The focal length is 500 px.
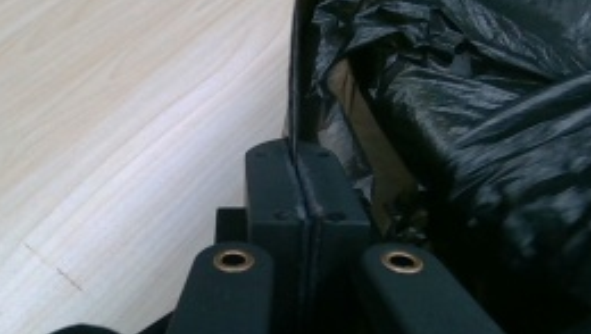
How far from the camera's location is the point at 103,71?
35.1 cm

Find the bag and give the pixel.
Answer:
[535, 80]

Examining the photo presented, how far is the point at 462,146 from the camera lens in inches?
5.18

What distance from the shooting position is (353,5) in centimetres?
15.2

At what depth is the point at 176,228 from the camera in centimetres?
29.1

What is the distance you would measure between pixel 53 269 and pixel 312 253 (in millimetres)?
233

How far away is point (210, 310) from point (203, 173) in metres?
0.259

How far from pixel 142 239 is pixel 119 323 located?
4.9 cm

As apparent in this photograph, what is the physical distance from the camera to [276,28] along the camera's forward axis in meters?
0.402

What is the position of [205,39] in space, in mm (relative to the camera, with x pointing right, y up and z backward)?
(-72, 101, -383)

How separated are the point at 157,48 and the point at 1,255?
187 millimetres

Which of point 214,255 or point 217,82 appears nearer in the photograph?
point 214,255

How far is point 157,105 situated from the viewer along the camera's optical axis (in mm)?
340

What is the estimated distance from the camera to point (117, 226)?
28.6 centimetres

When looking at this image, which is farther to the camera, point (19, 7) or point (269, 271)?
point (19, 7)

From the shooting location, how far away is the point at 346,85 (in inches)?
5.69

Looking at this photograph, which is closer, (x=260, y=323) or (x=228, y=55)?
(x=260, y=323)

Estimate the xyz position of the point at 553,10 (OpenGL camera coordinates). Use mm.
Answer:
(90, 56, -182)
